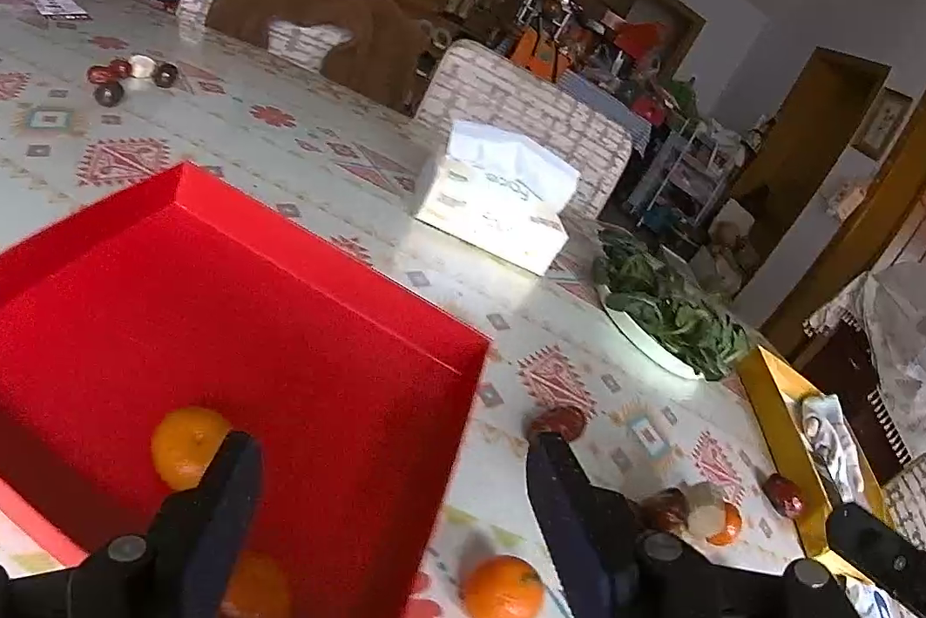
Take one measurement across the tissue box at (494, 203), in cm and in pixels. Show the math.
True size ≈ 6.8 cm
Opposite edges: (475, 246), (506, 179)
Apparent size = sqrt((506 - 475)^2 + (246 - 179)^2) = 74 px
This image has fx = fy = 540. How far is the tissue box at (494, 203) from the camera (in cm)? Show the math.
Depth = focal length * true size / apparent size = 540 * 6.8 / 74 = 49.6 cm
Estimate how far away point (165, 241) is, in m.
0.306
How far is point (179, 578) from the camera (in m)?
0.069
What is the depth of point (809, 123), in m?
2.748
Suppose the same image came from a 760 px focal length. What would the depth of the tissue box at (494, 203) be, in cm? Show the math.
Depth = focal length * true size / apparent size = 760 * 6.8 / 74 = 69.8 cm
